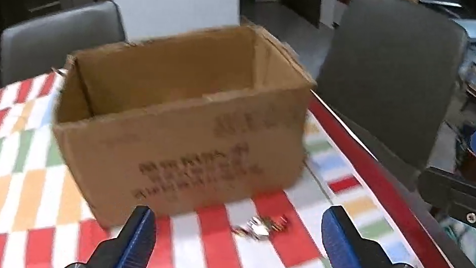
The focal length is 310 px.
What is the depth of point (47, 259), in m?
0.274
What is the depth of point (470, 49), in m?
2.631
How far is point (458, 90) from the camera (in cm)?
173.4
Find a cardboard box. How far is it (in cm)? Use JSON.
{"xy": [177, 124], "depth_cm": 24.5}
